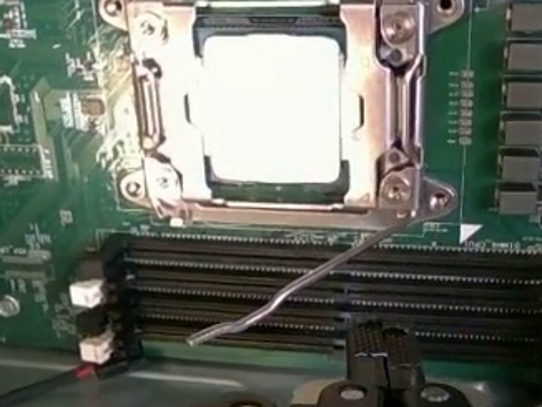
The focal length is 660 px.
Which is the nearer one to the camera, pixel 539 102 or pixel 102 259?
pixel 539 102

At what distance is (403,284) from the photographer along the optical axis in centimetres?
19.8

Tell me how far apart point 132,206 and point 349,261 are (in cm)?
7.1

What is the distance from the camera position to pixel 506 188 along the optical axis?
178 millimetres

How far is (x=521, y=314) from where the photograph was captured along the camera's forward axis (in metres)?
0.194

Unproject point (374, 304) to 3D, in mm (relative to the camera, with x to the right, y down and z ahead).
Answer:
(32, 31, 204)

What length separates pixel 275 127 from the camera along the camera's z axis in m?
0.183

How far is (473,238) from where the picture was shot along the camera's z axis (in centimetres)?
19.2

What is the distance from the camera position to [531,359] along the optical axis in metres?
0.198

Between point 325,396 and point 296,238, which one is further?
point 296,238

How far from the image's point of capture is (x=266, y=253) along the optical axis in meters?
0.203

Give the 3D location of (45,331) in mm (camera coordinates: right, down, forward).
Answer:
(-78, 44, 241)

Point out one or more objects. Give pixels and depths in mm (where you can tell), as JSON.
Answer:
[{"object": "cpu", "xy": [273, 108], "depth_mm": 181}, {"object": "thin wire lever", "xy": [283, 299]}]

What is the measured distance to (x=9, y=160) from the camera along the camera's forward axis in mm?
216

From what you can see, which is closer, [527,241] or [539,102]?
[539,102]

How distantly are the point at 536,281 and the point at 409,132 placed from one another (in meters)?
0.061

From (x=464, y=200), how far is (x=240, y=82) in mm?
73

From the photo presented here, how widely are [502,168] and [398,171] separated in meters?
0.029
